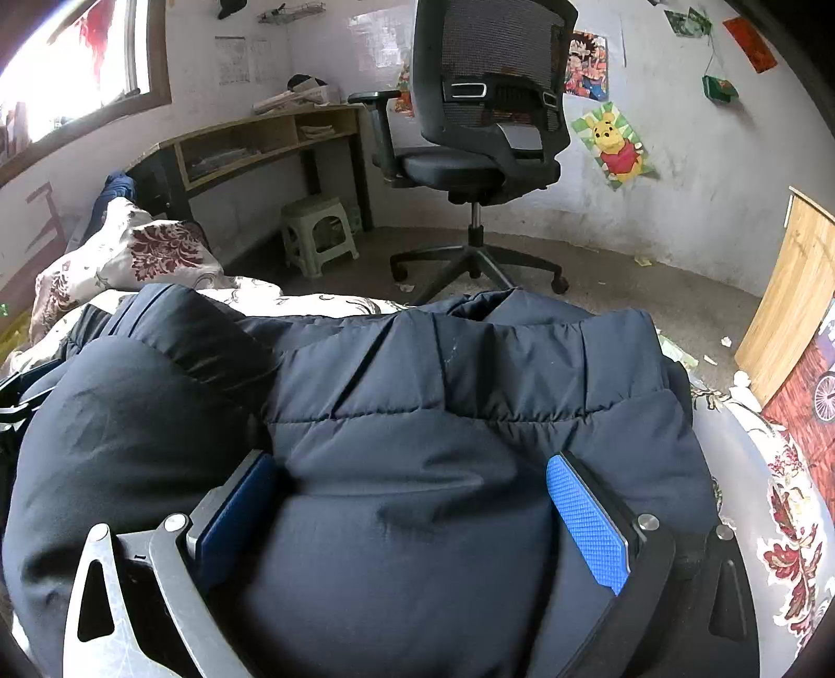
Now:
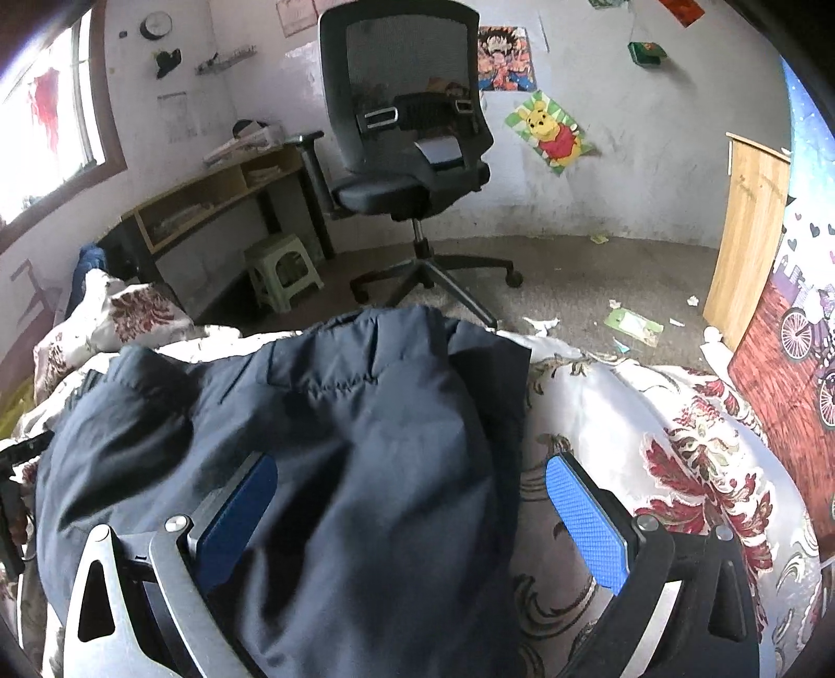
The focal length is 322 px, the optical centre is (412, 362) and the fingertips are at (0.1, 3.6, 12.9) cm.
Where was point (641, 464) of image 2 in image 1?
[768, 508]
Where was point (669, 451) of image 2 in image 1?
[779, 497]
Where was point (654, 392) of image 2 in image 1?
[756, 435]
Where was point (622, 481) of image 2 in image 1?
[756, 523]
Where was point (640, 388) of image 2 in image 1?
[747, 429]
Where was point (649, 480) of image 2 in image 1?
[773, 524]
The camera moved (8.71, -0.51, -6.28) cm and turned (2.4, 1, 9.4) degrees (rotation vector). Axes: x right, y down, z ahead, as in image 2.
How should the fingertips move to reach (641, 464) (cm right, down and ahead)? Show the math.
In image 1: (768, 508)
Lens distortion: too large to triangulate
Depth ≈ 14.6 cm
Right of the camera ≈ 13.5 cm
Down from the camera ≈ 6.0 cm
Offset = (right, down, depth) - fingertips = (13.5, 6.0, 14.6) - (0.1, 3.6, 12.9) = (13.4, 2.4, 1.7) cm
Between the fingers? no
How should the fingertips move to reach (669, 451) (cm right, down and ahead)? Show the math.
In image 1: (779, 497)
Lens distortion: too large to triangulate
Depth ≈ 14.6 cm
Right of the camera ≈ 16.0 cm
Down from the camera ≈ 5.5 cm
Offset = (right, down, depth) - fingertips = (16.0, 5.5, 14.6) - (0.1, 3.6, 12.9) = (15.9, 1.9, 1.7) cm
Between the fingers? no
